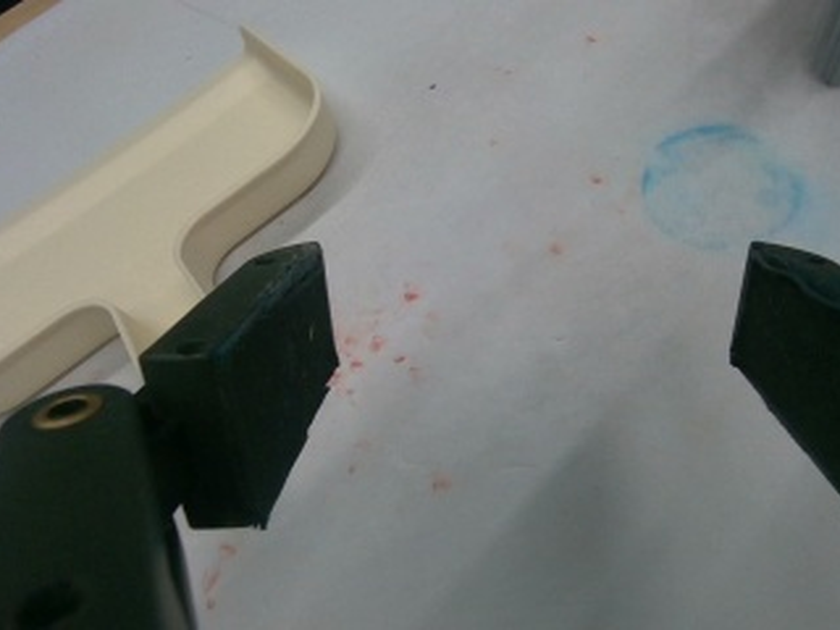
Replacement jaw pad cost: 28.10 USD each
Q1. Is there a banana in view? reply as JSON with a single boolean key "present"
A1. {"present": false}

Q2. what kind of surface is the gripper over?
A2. A white, paper-like flat surface with stains

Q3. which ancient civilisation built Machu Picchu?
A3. The Inca

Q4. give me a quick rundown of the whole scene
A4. Two dark gripper jaws are open over a pale, paper-like surface marked with small red specks and a blue ring. A cream-coloured moulded piece with curved raised edges lies at the left. Part of a grey object shows at the top right corner.

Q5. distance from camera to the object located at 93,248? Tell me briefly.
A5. The camera is 216 mm from the object located at 93,248.

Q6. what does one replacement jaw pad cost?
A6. 28.10 USD

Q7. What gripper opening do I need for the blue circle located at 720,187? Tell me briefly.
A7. 41 mm or so.

